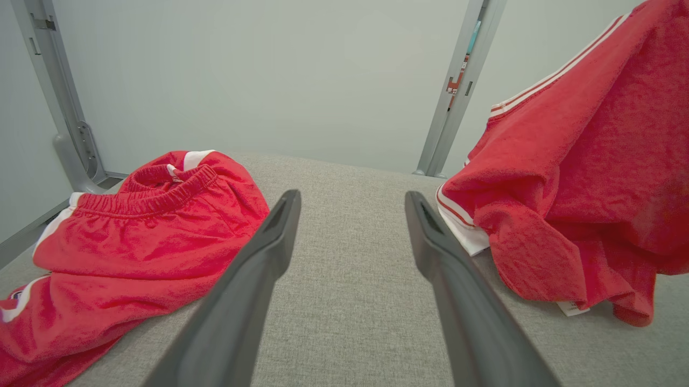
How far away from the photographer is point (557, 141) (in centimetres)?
20.8

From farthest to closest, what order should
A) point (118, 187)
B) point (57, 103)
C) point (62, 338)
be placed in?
point (57, 103) → point (118, 187) → point (62, 338)

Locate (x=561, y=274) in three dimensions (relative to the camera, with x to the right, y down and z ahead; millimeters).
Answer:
(180, 75, 211)

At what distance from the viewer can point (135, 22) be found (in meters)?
0.601

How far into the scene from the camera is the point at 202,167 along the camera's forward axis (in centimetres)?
26.3

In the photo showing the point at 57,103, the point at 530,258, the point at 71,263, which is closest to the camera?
the point at 71,263

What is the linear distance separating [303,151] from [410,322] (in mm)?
603

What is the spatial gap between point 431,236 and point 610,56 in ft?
0.770

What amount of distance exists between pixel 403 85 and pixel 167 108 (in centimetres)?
63.2

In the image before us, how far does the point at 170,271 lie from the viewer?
19.5cm

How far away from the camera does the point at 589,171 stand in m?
0.222

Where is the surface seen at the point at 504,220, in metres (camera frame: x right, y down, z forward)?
(0.145, 0.032, 0.235)

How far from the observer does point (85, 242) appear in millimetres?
197

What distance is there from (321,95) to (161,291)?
580mm

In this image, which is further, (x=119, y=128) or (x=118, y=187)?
(x=119, y=128)

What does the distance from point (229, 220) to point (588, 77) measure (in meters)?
0.333

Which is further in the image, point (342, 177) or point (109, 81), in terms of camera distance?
point (109, 81)

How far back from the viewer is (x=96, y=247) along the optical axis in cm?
19.8

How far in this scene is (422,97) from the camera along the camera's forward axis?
664mm

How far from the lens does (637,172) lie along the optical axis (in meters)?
0.204

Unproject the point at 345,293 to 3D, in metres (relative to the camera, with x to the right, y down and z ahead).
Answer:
(0.002, 0.093, 0.222)

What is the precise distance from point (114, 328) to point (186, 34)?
2.222ft
